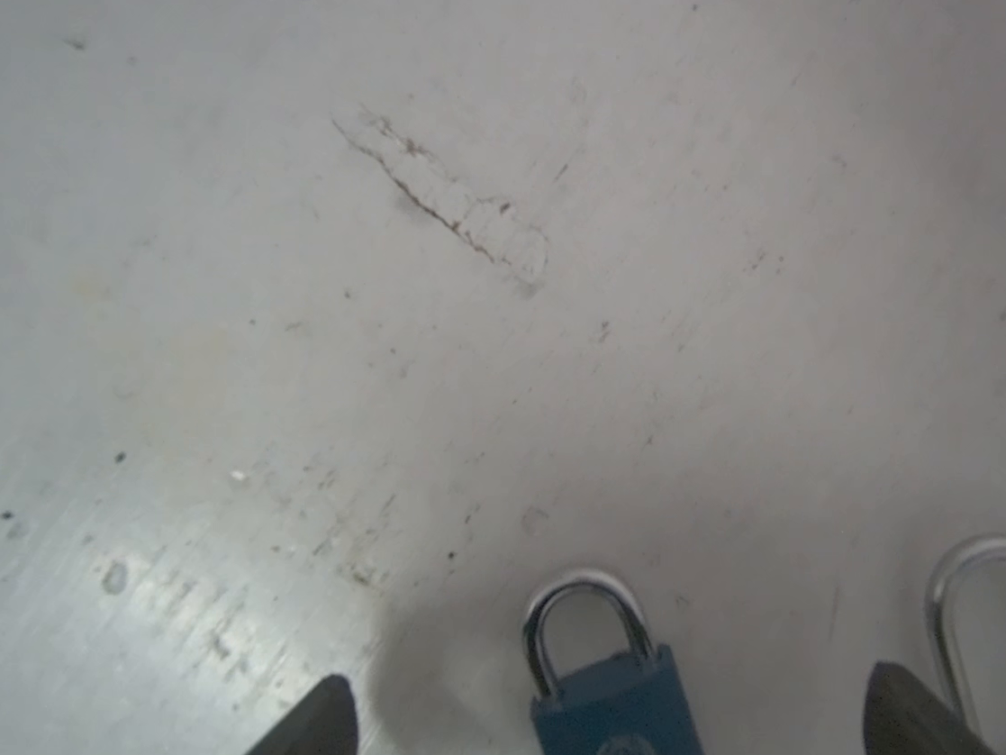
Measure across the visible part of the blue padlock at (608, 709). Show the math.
Physical size ≈ 2.4 cm
Endpoints: (537, 732), (680, 687)
Size in pixels = √((680 - 537)² + (732 - 687)²) = 150 px
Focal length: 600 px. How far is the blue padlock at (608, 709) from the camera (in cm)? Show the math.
Depth = focal length × physical size / size in pixels = 600 × 2.4 / 150 = 9.6 cm
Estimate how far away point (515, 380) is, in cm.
10.3
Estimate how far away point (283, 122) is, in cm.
10.0
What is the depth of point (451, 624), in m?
0.102
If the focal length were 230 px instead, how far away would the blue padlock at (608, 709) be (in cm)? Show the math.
Depth = focal length × physical size / size in pixels = 230 × 2.4 / 150 = 3.7 cm
